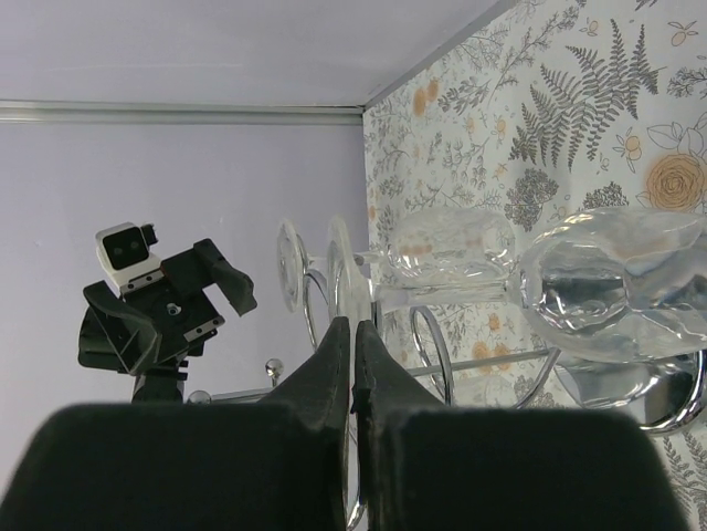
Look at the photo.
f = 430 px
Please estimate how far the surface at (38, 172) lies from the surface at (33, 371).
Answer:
approximately 34.9 centimetres
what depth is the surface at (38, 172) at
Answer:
approximately 72.6 centimetres
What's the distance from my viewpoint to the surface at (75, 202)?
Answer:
approximately 74.9 centimetres
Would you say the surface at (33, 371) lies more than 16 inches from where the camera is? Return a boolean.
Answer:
true
